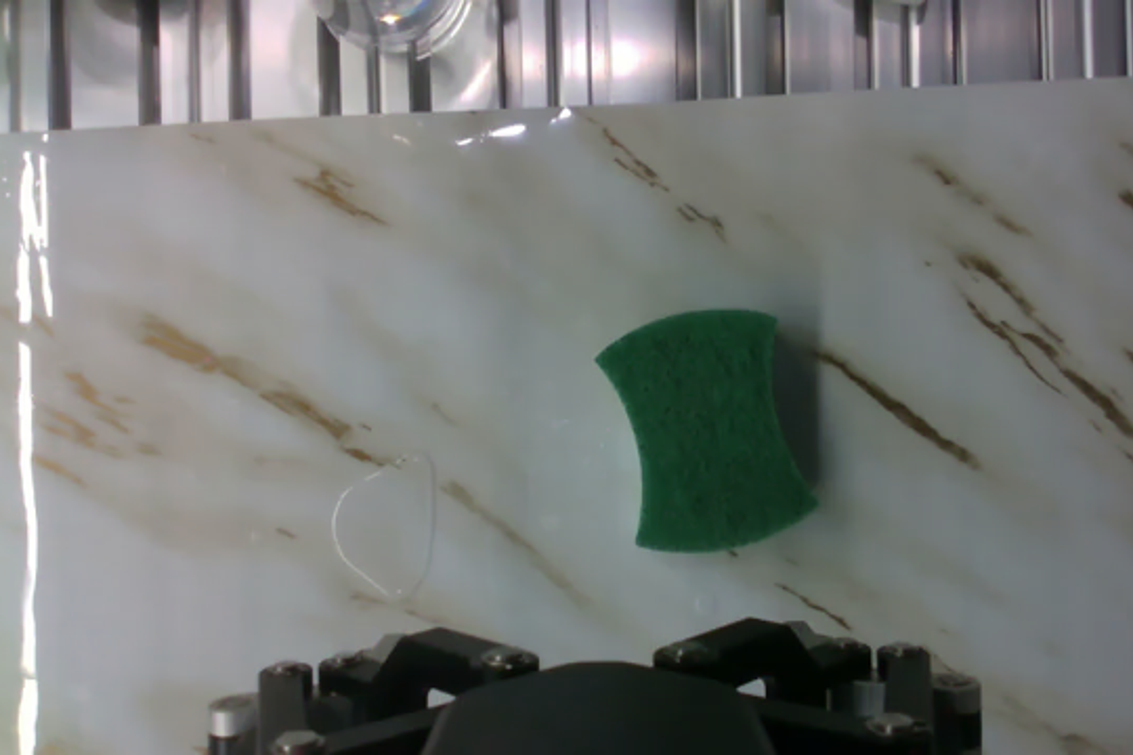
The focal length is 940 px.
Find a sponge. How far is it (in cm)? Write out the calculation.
Pixel: (687, 368)
Endpoints: (680, 314), (731, 545)
Size in pixels = √((731 - 680)² + (545 - 314)²) = 237 px
Actual size ≈ 9.9 cm
Distance from the camera = focal length · actual size / size in pixels = 940 · 9.9 / 237 = 39.3 cm
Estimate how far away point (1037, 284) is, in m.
0.43
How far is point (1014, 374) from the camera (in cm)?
42.6
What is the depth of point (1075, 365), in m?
0.43
